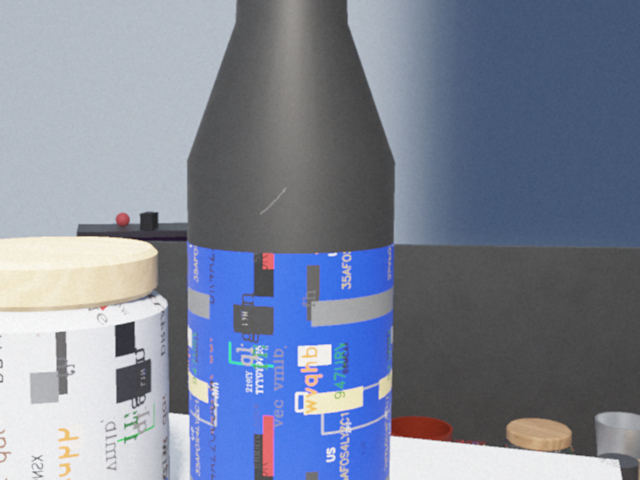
Weighing the spot at [183, 429] against the spot at [11, 317] for camera distance, the nearer is the spot at [11, 317].
Judging by eye, the spot at [523, 350] is one thousand three hundred sixty millimetres from the camera.
The segment joining the spot at [399, 409] and the spot at [523, 350] has a length of two hundred twenty-three millimetres.
Straight-line distance, the spot at [113, 349] to the spot at [11, 317]: thirty-one millimetres.
Subtracting the depth of the spot at [113, 349] from that of the spot at [399, 409] gives one thousand one hundred twenty-one millimetres.
From the viewpoint of this photo, the spot at [549, 323] is one thousand three hundred fifty-three millimetres away.
Straight-line distance, the spot at [183, 429] to the spot at [549, 323]: one thousand twenty-nine millimetres.
